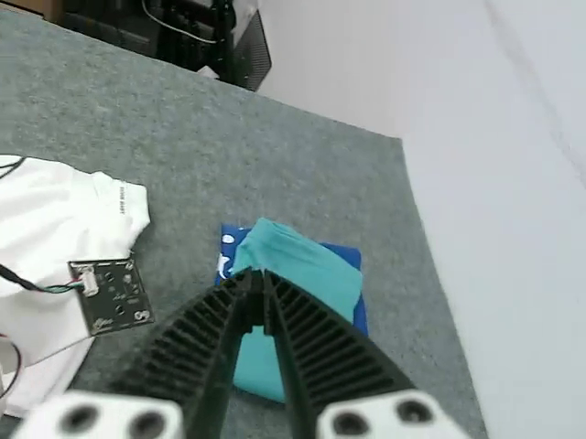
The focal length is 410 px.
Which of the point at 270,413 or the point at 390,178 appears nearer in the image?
the point at 270,413

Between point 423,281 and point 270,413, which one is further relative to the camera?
point 423,281

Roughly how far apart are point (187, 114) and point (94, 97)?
0.348ft

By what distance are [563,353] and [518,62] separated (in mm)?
375

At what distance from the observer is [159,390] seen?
84 mm

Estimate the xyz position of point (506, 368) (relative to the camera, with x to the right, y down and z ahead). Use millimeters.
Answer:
(273, 192, 521)

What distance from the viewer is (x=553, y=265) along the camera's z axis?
1.618ft

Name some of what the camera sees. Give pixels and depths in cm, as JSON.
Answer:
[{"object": "folded teal shirt", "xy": [302, 275], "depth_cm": 43.2}, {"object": "folded blue shirt", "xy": [352, 265], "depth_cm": 49.5}]

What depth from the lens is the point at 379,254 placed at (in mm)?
579

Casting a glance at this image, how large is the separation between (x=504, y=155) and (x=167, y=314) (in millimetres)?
476

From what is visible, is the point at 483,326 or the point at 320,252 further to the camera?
the point at 483,326

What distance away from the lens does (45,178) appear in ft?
1.232

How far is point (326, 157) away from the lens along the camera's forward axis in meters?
0.624

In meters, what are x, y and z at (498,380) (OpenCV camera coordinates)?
(0.266, 0.209, 0.527)

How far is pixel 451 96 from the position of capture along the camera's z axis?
25.91 inches

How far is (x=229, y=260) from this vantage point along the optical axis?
0.430 metres

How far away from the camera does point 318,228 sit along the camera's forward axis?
0.544 m

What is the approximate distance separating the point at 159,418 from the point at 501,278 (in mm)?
562
